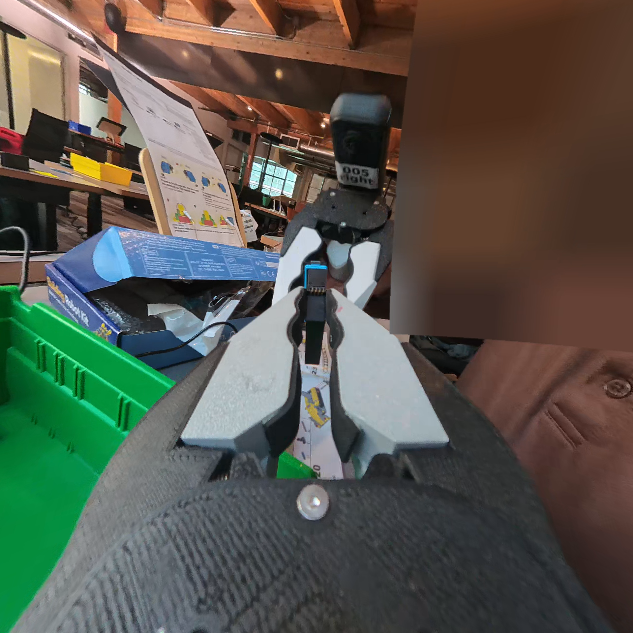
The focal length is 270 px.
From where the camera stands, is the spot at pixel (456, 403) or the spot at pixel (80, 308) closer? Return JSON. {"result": "spot at pixel (456, 403)"}
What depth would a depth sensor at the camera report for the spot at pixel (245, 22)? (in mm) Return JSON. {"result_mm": 4221}
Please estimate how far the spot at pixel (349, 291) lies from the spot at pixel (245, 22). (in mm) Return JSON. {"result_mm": 6243}
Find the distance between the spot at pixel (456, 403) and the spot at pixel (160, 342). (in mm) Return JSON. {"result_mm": 321}
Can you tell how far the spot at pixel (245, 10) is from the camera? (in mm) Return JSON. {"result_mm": 4171}
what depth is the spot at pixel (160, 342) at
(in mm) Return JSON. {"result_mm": 308}
